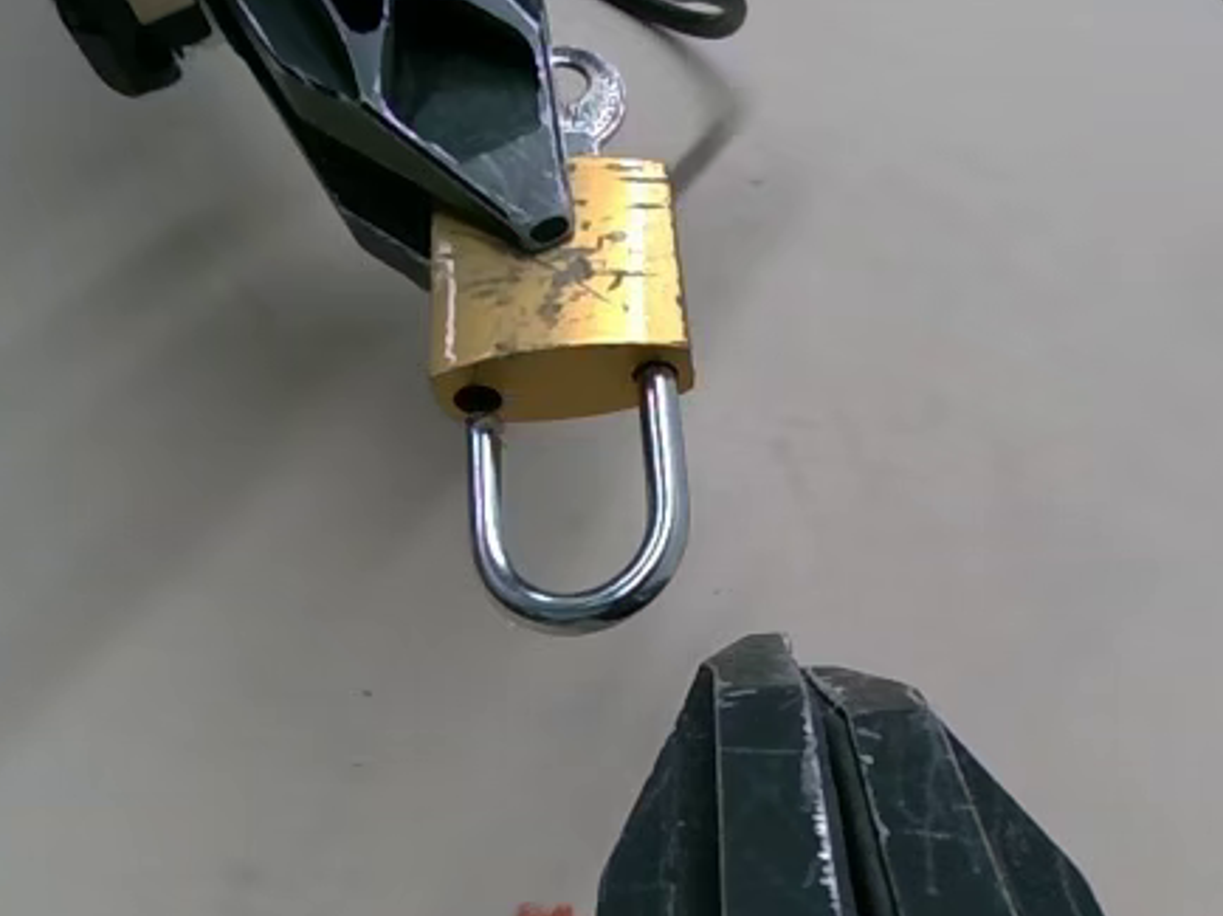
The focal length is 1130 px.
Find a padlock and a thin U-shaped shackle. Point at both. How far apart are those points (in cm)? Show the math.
Padlock: pixel (559, 333), depth ≈ 11.3 cm
Thin U-shaped shackle: pixel (604, 604), depth ≈ 12.3 cm
Gap across the image ≈ 2.7 cm
Depth gap = 12.3 − 11.3 = 1.0 cm
Total distance = √(gap across the image² + depth gap²) = √(2.7² + 1.0²) = 2.9 cm
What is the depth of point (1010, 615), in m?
0.21
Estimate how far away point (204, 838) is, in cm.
15.6
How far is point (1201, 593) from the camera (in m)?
0.23
